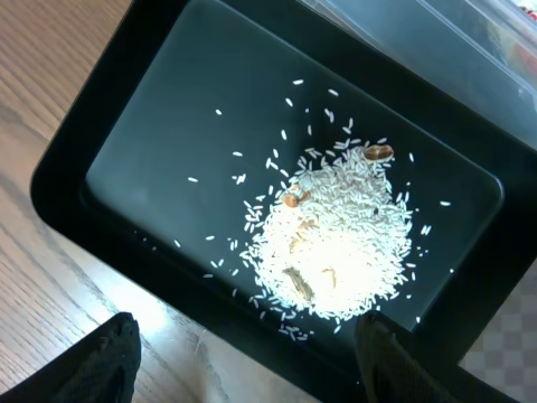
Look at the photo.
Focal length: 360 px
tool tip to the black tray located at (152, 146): 18.1 centimeters
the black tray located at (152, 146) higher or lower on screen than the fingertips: higher
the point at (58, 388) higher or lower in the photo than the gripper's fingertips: lower
